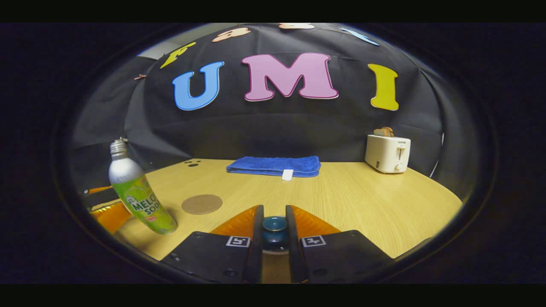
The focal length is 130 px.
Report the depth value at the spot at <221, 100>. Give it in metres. 0.460
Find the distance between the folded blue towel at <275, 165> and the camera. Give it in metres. 0.482
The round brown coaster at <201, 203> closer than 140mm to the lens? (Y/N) N
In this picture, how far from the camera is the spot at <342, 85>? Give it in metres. 0.354
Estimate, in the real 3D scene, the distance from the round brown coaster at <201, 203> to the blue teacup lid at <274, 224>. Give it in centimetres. 22.1
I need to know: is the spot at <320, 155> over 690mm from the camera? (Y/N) N
